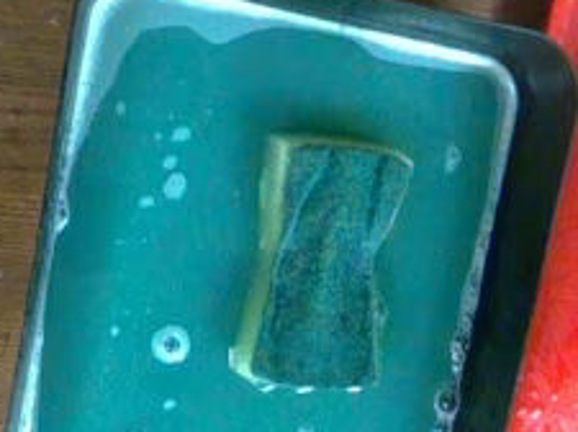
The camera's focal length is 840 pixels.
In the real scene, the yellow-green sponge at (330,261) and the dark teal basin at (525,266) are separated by 3.2 in, point to point.
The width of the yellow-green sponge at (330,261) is 1.8 in.
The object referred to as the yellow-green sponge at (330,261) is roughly 3.7 in long.
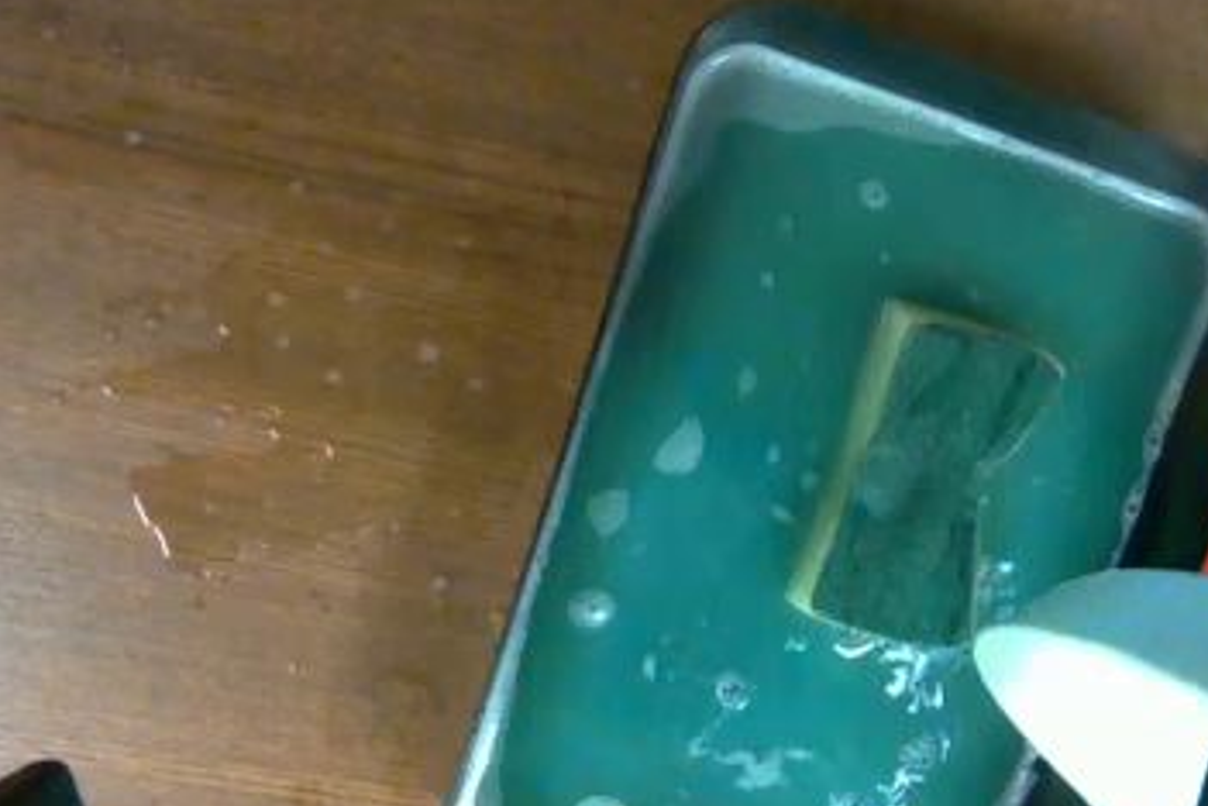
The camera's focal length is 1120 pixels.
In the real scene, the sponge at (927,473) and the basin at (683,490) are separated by 2.8 in, point to point.
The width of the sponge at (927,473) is 1.9 in.
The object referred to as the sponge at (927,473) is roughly 3.7 in long.
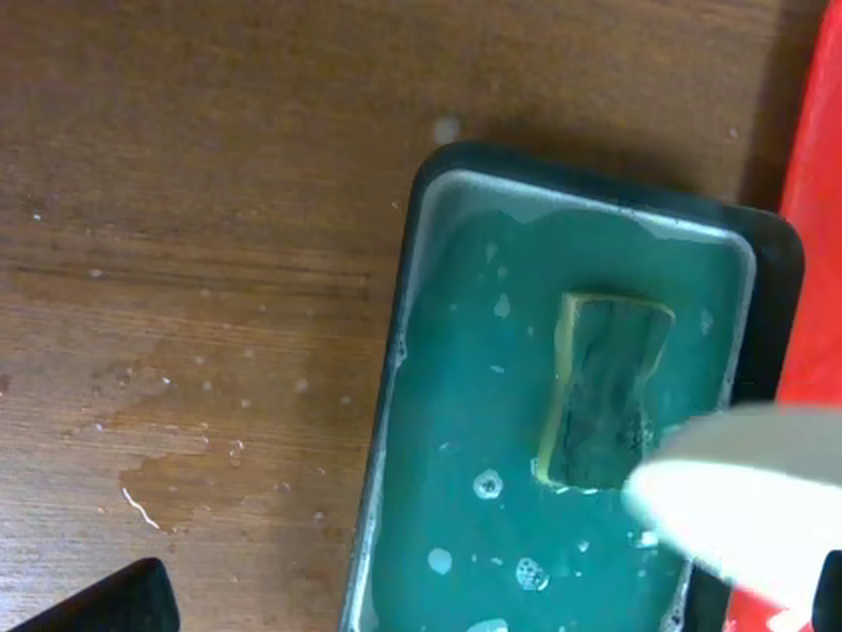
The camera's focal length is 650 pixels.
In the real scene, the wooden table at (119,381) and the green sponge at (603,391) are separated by 8.9 in, point to point.
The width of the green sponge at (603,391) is 1.8 in.
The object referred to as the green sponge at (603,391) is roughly 3.8 in long.
